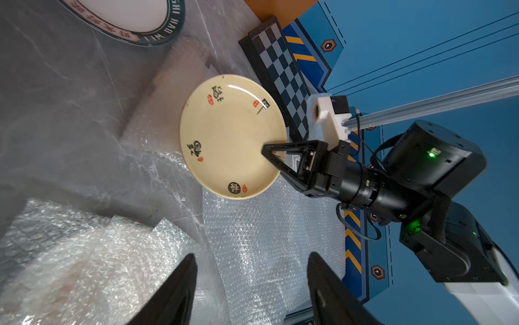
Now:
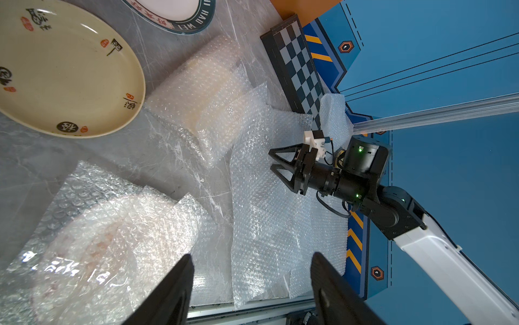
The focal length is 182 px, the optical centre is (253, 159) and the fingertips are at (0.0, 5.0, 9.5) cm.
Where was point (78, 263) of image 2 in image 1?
[35, 316]
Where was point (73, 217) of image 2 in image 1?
[25, 264]
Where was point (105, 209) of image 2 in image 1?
[67, 248]
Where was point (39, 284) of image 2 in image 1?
out of view
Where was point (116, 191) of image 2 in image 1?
[78, 226]
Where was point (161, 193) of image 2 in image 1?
[133, 222]
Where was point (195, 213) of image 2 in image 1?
[174, 239]
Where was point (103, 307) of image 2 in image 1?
out of view
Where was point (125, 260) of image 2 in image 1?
[93, 303]
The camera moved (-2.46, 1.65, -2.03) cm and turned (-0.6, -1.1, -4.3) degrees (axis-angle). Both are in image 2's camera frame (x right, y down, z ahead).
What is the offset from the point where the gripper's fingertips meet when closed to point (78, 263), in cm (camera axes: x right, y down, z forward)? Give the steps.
In image 1: (35, 316)
Lens distortion: small
Corrected for the turn = (35, 316) rotated by (0.6, 1.1, 4.3) degrees = (34, 293)
Disparity in x = 34 − 78 = -44 px
Pixels from centre = 34 − 253 = -219 px
Depth = (focal length × move right − pixels from centre × move ahead) / disparity = (182 × (-2.46) − (-219) × (-2.03)) / (-44) = (-447.72 − 444.57) / (-44) = -892.29 / (-44) = 20.3 cm
Right of the camera ≈ -19.6 cm
Down from the camera ≈ 10.9 cm
Offset = (right, down, depth) − fingertips = (-19.6, 10.9, 20.3) − (0.0, 5.0, 9.5) = (-19.6, 5.9, 10.8) cm
Between the fingers? no
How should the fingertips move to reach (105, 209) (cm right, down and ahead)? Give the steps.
In image 1: (67, 248)
Lens distortion: small
Corrected for the turn = (67, 248) rotated by (0.6, 1.1, 4.3) degrees = (69, 230)
Disparity in x = 69 − 105 = -36 px
Pixels from centre = 69 − 253 = -184 px
Depth = (focal length × move right − pixels from centre × move ahead) / disparity = (182 × (-2.46) − (-184) × (-2.03)) / (-36) = (-447.72 − 373.52) / (-36) = -821.24 / (-36) = 22.8 cm
Right of the camera ≈ -18.6 cm
Down from the camera ≈ 5.9 cm
Offset = (right, down, depth) − fingertips = (-18.6, 5.9, 22.8) − (0.0, 5.0, 9.5) = (-18.6, 0.9, 13.3) cm
Between the fingers? no
